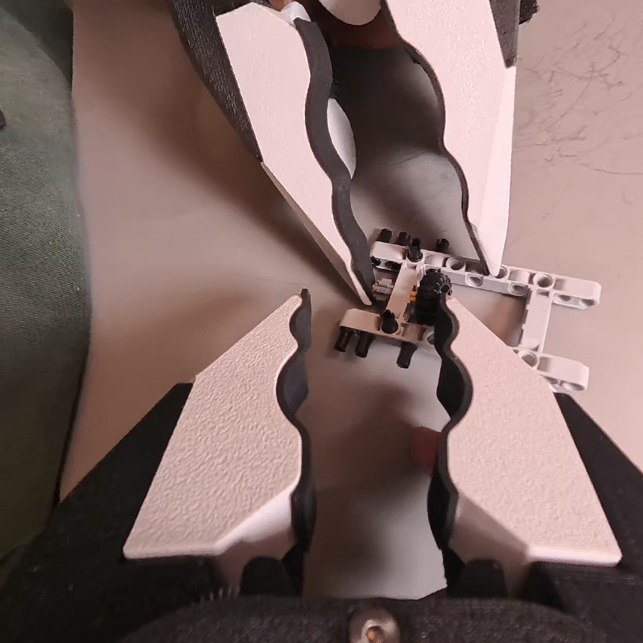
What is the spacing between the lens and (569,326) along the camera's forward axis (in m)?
0.145

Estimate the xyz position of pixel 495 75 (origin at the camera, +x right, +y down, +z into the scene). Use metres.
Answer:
(0.049, -0.068, 0.114)

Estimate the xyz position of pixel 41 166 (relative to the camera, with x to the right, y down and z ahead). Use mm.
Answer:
(-121, -69, 213)

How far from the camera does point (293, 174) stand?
146 mm

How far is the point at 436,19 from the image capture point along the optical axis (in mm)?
114

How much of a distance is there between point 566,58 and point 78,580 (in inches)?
8.96

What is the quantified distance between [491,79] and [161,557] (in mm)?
133

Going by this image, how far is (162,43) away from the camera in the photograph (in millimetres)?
257

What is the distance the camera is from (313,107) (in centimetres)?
13.9

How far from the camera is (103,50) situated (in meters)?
0.272

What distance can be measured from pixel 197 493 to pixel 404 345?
101 mm

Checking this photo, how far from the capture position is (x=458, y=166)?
0.425 feet

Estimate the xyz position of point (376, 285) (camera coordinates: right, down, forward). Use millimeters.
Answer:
(23, -14, 164)

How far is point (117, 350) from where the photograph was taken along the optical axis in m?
0.215

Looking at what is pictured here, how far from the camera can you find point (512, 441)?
75 mm
